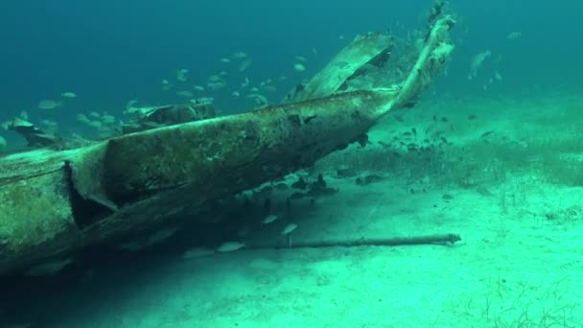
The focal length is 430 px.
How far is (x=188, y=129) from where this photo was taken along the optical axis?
15.6 feet

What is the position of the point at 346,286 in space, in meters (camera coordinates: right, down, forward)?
(0.73, 1.62, 5.77)

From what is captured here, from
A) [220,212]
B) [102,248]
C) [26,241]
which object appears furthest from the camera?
[220,212]

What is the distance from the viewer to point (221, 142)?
4.98 m

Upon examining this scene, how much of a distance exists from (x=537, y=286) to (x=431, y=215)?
2.82 m

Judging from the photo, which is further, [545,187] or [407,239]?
[545,187]

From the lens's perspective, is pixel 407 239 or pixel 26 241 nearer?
pixel 26 241

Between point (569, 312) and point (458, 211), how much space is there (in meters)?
3.43

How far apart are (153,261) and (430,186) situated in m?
5.99

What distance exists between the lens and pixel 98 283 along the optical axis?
6750 mm

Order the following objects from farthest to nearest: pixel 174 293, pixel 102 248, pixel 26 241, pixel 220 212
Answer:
pixel 220 212, pixel 102 248, pixel 174 293, pixel 26 241

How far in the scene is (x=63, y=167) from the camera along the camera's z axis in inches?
167

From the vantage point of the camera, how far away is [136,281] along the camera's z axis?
6695 millimetres

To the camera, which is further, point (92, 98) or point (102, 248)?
point (92, 98)

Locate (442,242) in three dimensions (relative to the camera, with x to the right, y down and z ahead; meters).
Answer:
(2.32, 1.20, 6.68)

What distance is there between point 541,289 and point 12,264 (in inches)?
231

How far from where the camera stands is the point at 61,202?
162 inches

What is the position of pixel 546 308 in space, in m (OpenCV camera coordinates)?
(2.76, 1.57, 4.71)

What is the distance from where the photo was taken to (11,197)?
12.8 feet

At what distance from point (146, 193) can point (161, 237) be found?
2.80m

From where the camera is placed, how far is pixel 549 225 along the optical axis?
6.90 m

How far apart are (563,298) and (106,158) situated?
16.9 ft

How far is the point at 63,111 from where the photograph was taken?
48.3m
